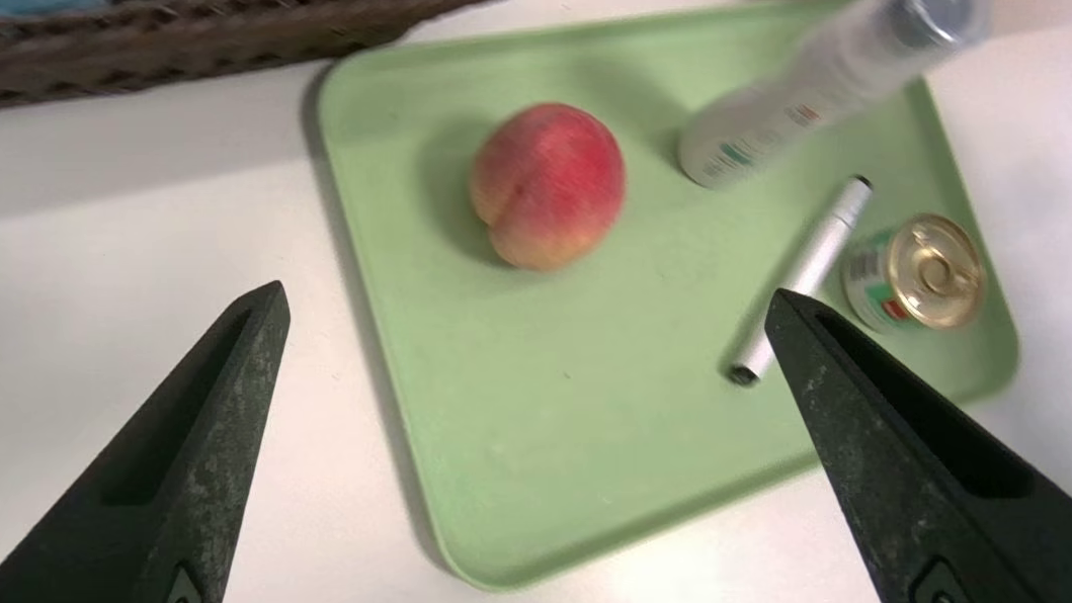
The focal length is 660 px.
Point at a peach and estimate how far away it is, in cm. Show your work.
Location: (548, 184)
Edge pixels: (513, 115), (587, 253)
Apparent size = √((587 - 513)² + (253 - 115)²) = 157 px
Actual size ≈ 6.8 cm
Distance = focal length · actual size / apparent size = 660 · 6.8 / 157 = 28.6 cm
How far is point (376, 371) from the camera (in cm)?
31.0
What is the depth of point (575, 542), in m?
0.319
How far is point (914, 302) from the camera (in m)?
0.353
